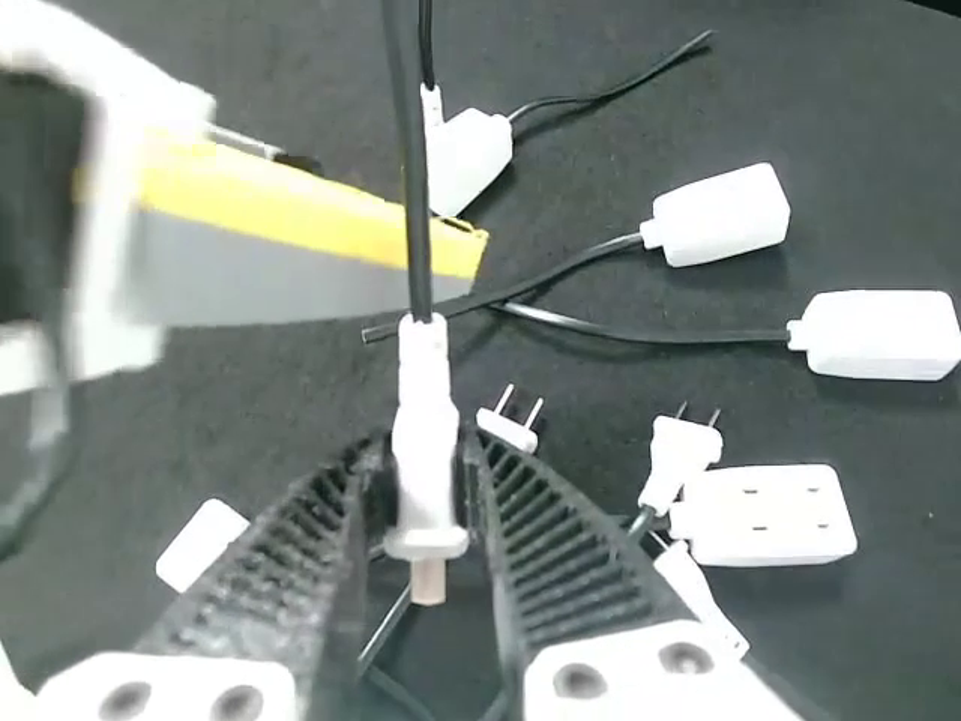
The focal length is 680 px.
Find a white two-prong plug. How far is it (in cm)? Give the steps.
Position in the image: (424, 436)
Edge pixels: (426, 322), (426, 604)
Apparent span = 604 − 322 = 282 px
True span ≈ 5.4 cm
Distance from the camera = focal length × true span ÷ apparent span = 680 × 5.4 ÷ 282 = 13.0 cm
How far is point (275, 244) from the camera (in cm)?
10.6
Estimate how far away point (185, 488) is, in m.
0.257
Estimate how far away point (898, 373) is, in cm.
25.3
